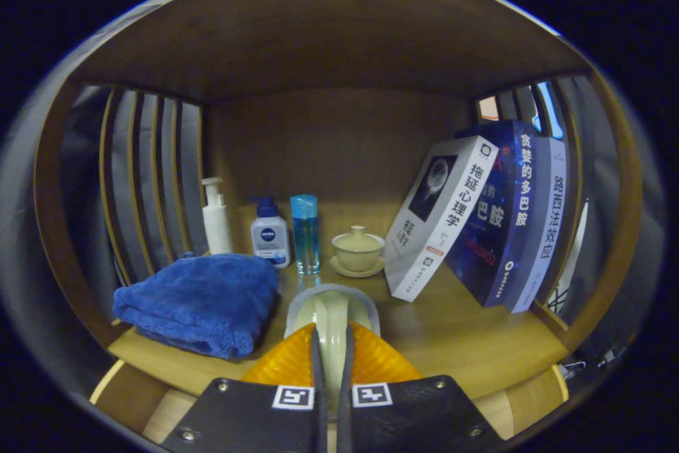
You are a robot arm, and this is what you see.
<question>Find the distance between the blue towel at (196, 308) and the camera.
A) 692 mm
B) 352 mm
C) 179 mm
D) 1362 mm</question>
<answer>C</answer>
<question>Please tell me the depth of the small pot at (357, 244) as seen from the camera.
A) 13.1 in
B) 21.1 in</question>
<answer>A</answer>
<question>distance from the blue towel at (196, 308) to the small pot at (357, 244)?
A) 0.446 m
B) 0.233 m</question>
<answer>B</answer>
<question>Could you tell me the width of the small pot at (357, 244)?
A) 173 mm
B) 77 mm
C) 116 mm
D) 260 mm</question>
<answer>B</answer>
